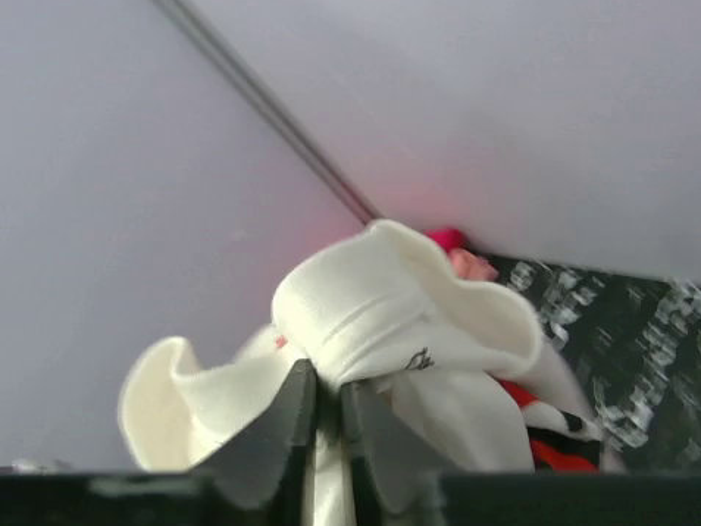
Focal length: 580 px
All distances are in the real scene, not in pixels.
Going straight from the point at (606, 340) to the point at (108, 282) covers 69.2 centimetres.
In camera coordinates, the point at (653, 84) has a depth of 49.9 centimetres.
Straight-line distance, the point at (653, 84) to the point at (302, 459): 52.0 centimetres.
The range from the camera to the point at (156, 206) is 86.5 centimetres.
